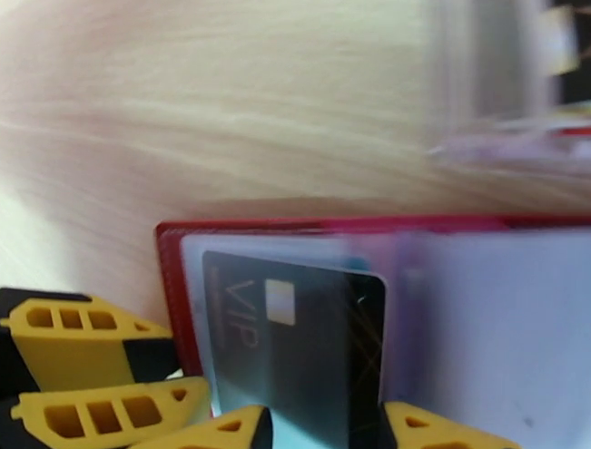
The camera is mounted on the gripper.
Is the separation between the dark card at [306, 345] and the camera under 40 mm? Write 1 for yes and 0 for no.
0

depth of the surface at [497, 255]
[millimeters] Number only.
77

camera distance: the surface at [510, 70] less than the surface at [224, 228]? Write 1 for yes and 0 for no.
1

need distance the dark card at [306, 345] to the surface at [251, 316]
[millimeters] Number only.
17

